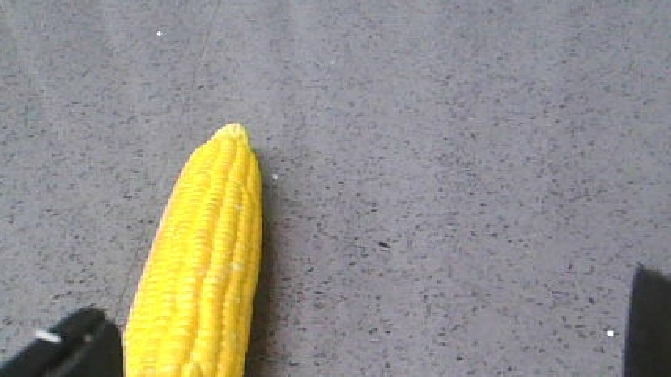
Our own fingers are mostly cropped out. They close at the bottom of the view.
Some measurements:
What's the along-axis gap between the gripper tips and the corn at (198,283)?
I'd say 16.6cm.
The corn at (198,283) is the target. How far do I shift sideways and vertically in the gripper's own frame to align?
It's 6.9cm to the left and 8.5cm down in the gripper's frame.
